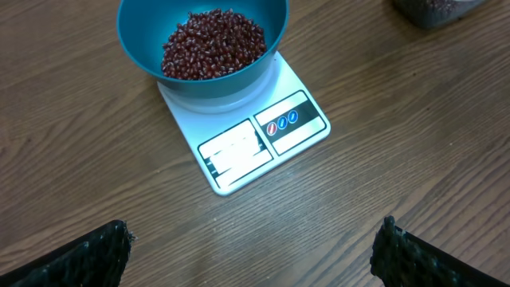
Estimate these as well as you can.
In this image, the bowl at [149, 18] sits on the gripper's left.
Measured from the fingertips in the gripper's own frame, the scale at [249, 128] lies 0.8 centimeters to the left, 4.2 centimeters down and 20.1 centimeters forward.
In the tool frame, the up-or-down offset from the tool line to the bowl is 7.2 centimeters up.
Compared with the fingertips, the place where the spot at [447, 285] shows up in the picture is lower.
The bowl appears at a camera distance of 28.4 centimeters.
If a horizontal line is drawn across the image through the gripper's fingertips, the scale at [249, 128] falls above it.
